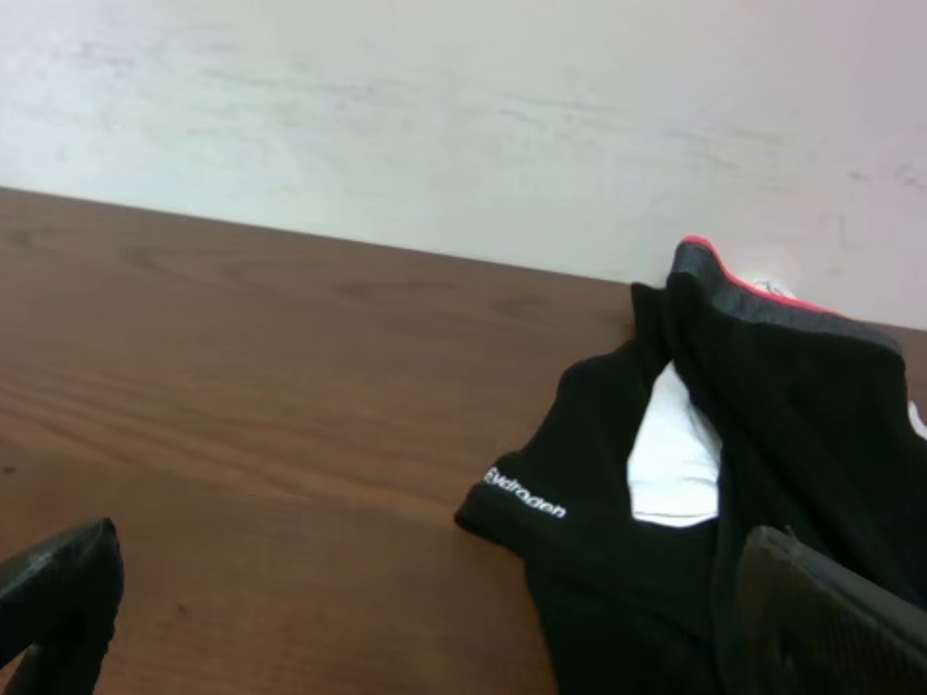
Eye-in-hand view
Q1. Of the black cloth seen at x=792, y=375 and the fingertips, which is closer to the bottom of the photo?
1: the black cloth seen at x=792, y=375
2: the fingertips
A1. 2

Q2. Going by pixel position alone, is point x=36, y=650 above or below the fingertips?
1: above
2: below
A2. 2

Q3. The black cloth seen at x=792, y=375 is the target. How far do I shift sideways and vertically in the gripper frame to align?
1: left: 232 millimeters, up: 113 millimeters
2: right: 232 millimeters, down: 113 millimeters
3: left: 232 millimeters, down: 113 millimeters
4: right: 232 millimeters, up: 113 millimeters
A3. 2

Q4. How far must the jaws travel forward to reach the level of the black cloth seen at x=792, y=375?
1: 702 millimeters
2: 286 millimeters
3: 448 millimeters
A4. 2

